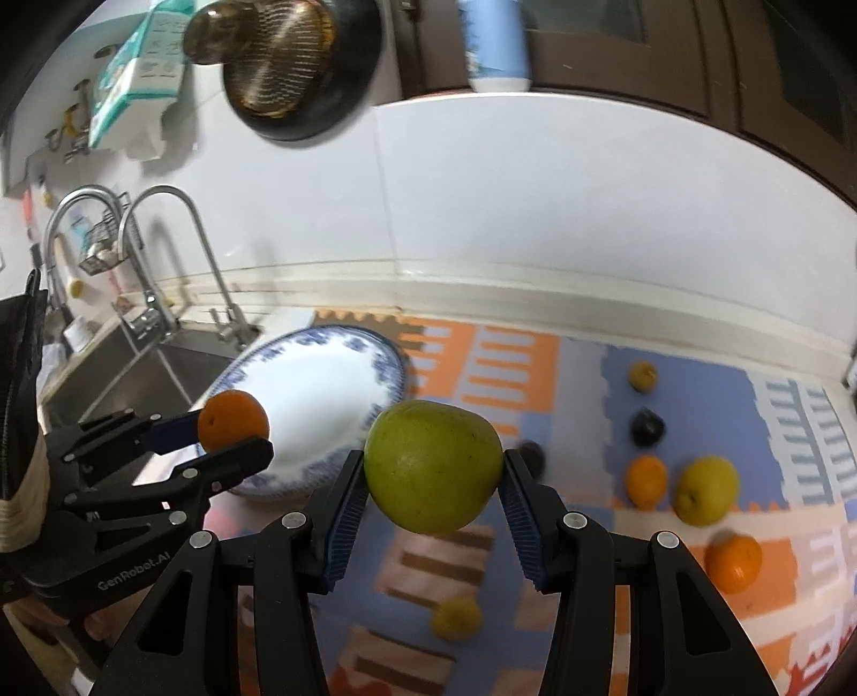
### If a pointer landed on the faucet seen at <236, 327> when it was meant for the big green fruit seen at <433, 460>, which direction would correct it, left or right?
right

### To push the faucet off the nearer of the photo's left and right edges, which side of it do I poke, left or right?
right

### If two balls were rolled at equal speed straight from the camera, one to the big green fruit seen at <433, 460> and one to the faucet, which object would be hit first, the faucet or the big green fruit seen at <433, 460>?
the big green fruit

